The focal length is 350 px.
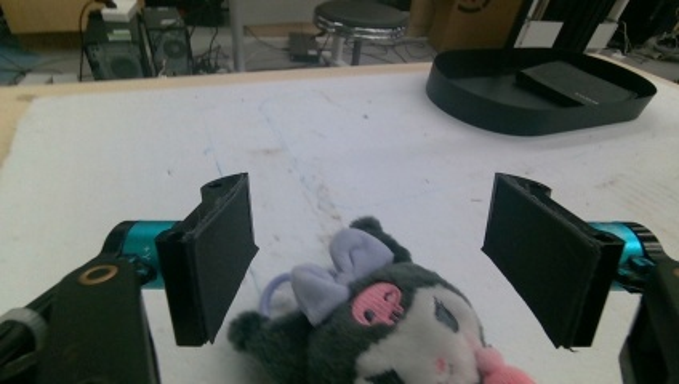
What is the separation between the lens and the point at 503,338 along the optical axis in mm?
173

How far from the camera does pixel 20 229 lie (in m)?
0.191

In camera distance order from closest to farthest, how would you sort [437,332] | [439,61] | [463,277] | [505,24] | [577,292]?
[577,292] → [437,332] → [463,277] → [439,61] → [505,24]

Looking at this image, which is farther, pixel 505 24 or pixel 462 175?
pixel 505 24

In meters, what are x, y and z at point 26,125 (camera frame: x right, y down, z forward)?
(-0.241, -0.051, 0.265)

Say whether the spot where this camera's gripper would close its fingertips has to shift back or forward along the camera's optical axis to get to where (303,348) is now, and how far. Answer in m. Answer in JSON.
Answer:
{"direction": "forward", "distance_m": 0.019}

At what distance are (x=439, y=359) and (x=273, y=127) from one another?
9.31 inches

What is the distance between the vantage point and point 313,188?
0.805 feet

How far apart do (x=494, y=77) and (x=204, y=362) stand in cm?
46.1

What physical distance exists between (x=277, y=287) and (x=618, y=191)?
288mm

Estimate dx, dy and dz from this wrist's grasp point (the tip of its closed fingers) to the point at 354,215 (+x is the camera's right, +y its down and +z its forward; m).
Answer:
(0.000, 0.008, 0.116)

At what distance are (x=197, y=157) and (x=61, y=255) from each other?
105mm

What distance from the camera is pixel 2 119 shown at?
288 mm

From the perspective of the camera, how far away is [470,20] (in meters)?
2.389

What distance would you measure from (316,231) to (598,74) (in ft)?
1.622

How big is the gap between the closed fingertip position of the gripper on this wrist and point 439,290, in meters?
0.042

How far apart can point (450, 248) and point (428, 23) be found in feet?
9.184

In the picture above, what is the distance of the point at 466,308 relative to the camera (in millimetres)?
128

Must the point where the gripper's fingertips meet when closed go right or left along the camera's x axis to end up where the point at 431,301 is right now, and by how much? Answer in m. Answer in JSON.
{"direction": "right", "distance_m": 0.023}

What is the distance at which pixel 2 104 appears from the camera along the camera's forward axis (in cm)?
30.7

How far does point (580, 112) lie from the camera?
346 millimetres

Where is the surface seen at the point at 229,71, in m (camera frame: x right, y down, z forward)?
(-0.565, -0.622, 1.781)

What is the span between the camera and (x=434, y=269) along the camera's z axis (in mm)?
202

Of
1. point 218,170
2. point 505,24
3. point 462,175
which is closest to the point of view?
point 218,170

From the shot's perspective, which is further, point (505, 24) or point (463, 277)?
point (505, 24)

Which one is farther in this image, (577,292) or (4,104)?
(4,104)

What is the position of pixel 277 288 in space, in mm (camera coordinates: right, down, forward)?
(-32, 50, 180)
